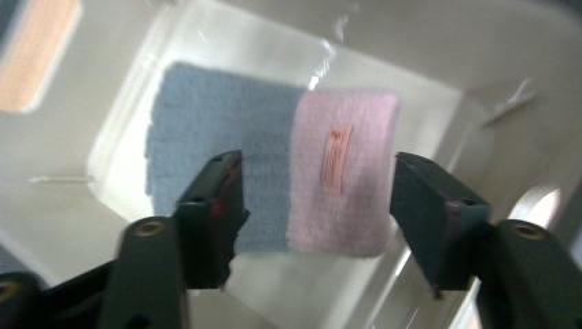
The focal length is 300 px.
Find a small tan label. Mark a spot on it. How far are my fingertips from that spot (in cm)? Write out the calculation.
Where the fingertips would meet: at (316, 184), depth ~ 11.4 cm
Small tan label: at (336, 147), depth ~ 14.5 cm
Ahead = object depth - fingertip depth = 14.5 - 11.4 = 3.1 cm
Right of the fingertips ~ 1.3 cm
Down from the fingertips ~ -1.6 cm
Total distance = sqrt(ahead**2 + right**2 + down**2) = sqrt(3.1**2 + 1.3**2 + (-1.6)**2) = 3.7 cm
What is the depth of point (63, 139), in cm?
20.7
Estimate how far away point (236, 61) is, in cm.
20.7
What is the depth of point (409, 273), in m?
0.16
